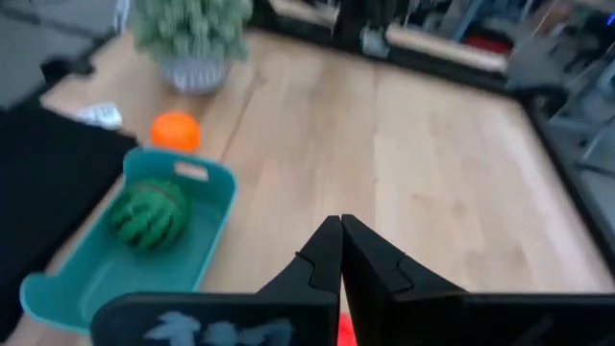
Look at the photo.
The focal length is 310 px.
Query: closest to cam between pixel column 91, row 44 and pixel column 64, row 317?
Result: pixel column 64, row 317
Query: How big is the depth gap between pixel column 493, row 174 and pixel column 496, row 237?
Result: about 7.2 cm
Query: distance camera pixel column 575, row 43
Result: about 285.8 cm
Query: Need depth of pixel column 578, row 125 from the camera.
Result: about 196.5 cm
